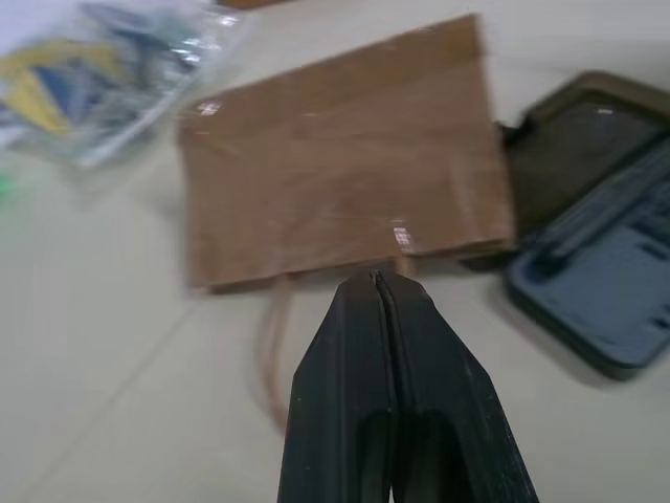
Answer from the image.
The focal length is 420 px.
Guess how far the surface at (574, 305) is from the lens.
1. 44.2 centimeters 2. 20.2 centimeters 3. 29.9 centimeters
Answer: 2.
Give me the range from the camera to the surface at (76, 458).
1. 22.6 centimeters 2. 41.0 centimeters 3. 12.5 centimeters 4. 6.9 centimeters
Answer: 1.
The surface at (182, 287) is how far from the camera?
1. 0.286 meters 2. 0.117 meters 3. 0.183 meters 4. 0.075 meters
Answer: 1.
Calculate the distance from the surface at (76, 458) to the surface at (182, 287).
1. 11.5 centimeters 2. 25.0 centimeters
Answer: 1.
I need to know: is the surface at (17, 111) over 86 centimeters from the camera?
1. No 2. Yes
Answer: 1.
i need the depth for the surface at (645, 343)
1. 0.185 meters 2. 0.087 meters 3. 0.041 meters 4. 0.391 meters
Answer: 1.
